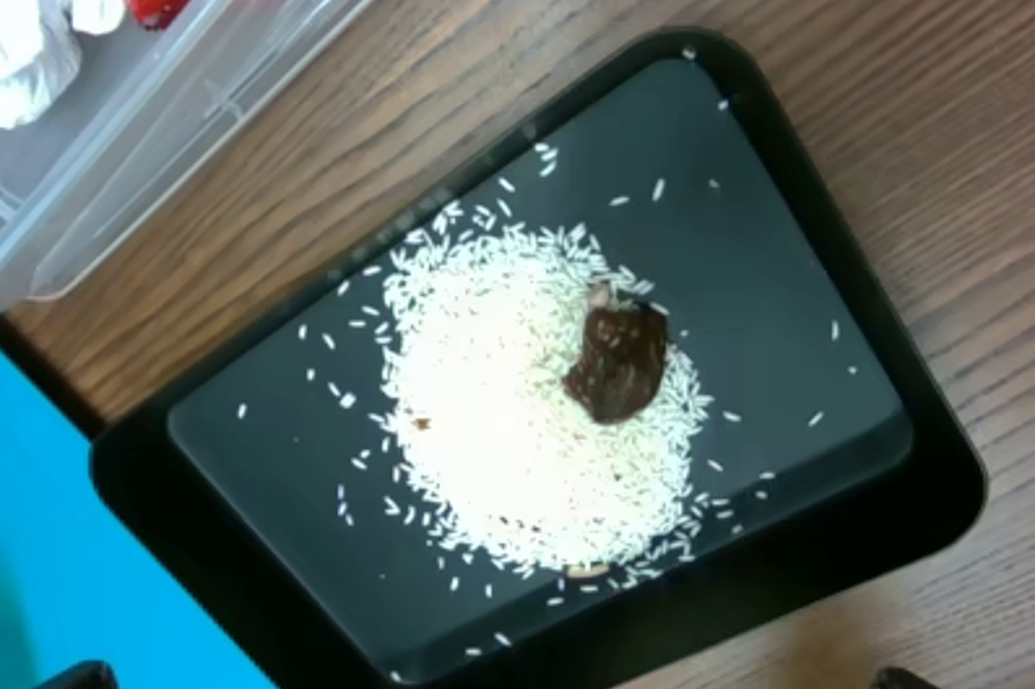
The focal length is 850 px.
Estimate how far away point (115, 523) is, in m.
0.377
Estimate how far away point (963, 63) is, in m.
0.248
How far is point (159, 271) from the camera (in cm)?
32.2
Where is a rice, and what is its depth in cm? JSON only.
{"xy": [555, 487], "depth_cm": 32.9}
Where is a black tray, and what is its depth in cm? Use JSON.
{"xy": [380, 648], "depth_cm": 38.3}
